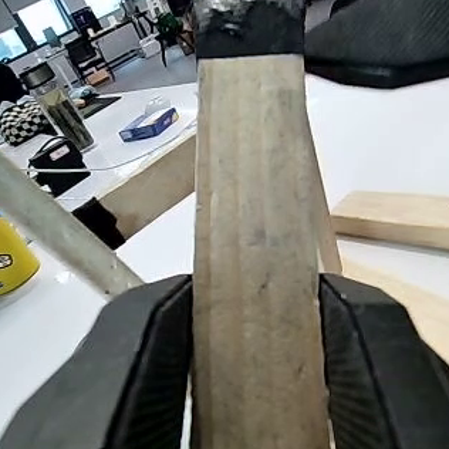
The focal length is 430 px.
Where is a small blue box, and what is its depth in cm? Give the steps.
Pixel: (151, 125)
Endpoints: (119, 133), (177, 118)
Apparent span = sqrt((177 - 119)^2 + (133 - 118)^2) = 60 px
Physical span: about 12.3 cm
Distance from the camera = focal length * physical span / apparent span = 430 * 12.3 / 60 = 88.2 cm
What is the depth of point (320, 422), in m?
0.081
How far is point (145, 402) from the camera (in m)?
0.063
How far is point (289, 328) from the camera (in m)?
0.087
